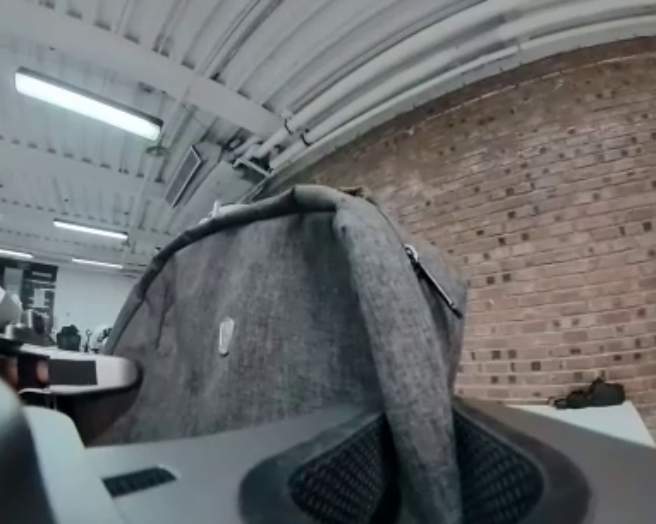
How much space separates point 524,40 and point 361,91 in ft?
3.393

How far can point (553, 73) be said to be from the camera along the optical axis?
87.1cm

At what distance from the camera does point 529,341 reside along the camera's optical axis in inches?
33.52

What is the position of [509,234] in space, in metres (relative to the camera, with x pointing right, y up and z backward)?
(0.819, 0.137, -0.992)

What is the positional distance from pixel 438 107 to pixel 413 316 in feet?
5.880

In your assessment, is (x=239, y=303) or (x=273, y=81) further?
(x=273, y=81)

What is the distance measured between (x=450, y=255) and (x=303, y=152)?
4.870 ft

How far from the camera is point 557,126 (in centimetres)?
85.2

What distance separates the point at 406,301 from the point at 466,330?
3.971 feet

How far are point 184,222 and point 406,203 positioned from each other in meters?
3.457

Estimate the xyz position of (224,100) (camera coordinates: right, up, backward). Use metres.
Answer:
(-0.920, 1.289, -2.028)

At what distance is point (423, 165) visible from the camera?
1.430 meters

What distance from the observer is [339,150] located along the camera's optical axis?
2083 mm

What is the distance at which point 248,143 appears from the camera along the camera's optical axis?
237.5cm

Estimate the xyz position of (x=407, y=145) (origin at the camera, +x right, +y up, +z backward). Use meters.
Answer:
(0.477, 0.767, -1.551)

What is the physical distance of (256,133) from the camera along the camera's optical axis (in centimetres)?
223.6

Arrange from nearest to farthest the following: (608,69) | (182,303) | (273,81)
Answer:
(182,303) < (608,69) < (273,81)

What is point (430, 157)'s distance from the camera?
1.405 m

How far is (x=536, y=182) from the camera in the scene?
914mm

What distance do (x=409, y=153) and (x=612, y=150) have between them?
1.147 metres

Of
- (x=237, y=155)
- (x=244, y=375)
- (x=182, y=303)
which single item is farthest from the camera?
(x=237, y=155)

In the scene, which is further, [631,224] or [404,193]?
[404,193]

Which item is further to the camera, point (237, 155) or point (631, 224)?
point (237, 155)
